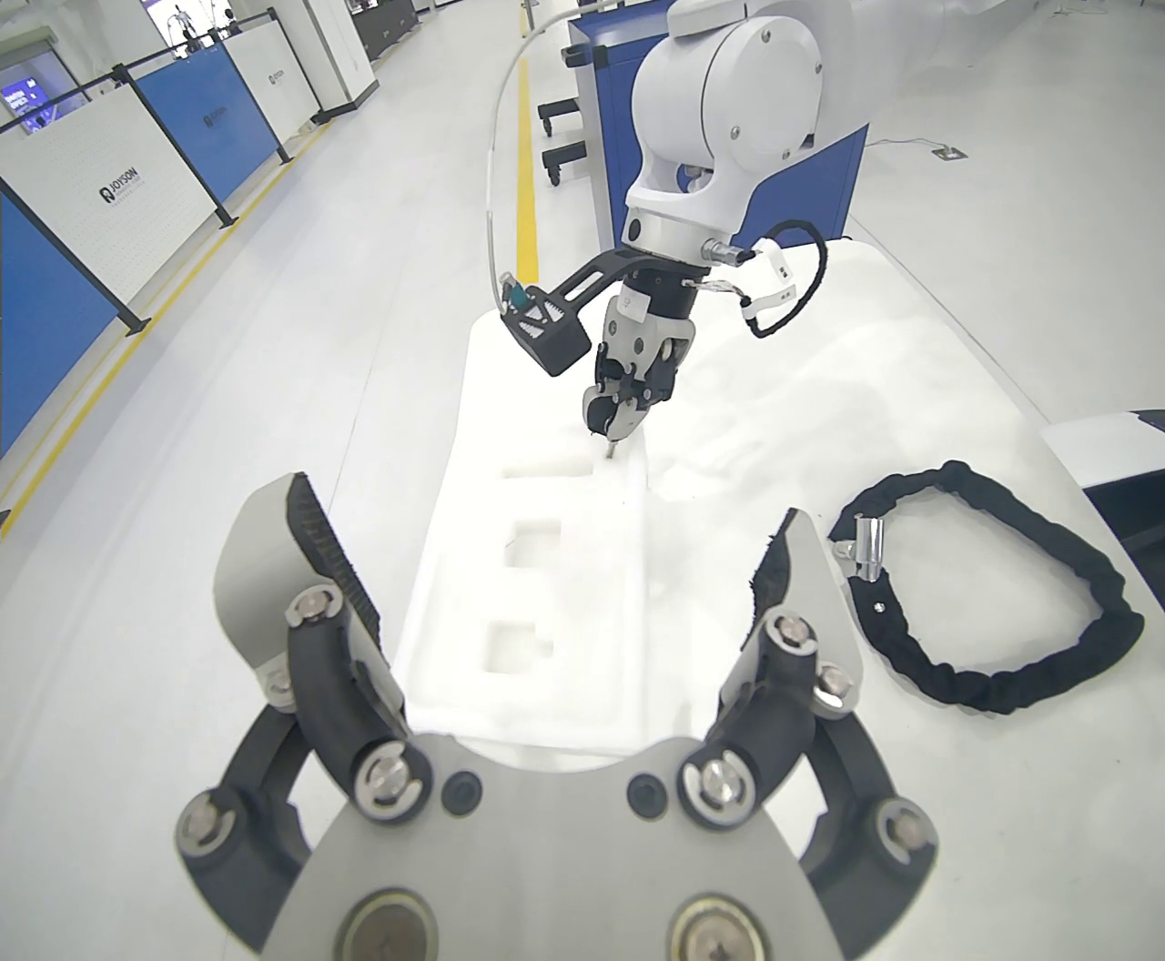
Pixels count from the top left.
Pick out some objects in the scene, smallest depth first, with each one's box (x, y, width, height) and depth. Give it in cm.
1. white foam tray: [393, 315, 253, 439], 36.0 cm
2. blue tool cabinet: [567, 0, 299, 249], 82.1 cm
3. blue partition panel: [733, 127, 134, 121], 104.7 cm
4. blue partition panel: [138, 45, 141, 156], 326.9 cm
5. white partition panel: [226, 22, 94, 121], 394.3 cm

